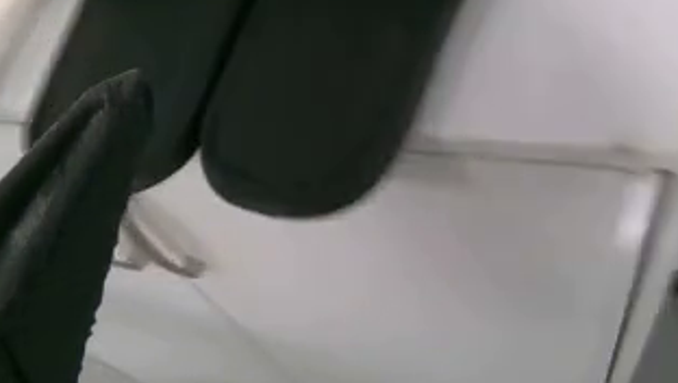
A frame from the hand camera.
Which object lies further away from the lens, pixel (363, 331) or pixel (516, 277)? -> pixel (363, 331)
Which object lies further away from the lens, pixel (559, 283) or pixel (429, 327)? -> pixel (429, 327)
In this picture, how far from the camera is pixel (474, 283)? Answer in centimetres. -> 42.1 cm
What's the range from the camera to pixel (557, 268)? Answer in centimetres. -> 37.6 cm
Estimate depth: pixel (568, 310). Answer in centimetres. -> 42.6 cm
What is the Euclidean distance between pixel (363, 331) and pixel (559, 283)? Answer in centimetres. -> 20.0 cm
